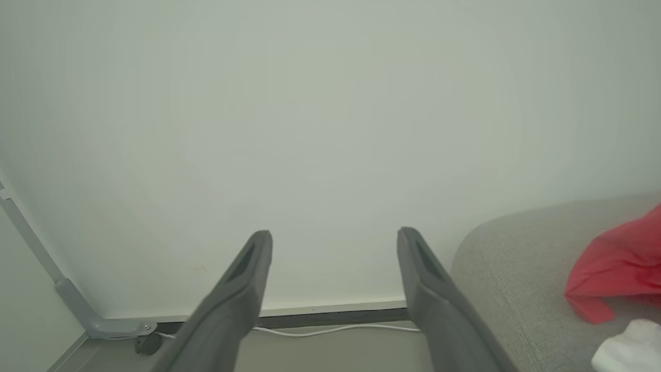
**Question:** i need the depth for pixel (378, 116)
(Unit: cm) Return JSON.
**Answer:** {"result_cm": 53.4}

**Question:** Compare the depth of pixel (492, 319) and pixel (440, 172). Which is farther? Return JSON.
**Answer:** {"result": "pixel (440, 172)"}

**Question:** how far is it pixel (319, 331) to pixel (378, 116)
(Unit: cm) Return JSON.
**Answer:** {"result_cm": 52.7}

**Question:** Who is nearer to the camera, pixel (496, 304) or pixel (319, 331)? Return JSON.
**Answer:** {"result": "pixel (496, 304)"}

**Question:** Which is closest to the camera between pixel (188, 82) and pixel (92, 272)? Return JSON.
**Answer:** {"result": "pixel (188, 82)"}

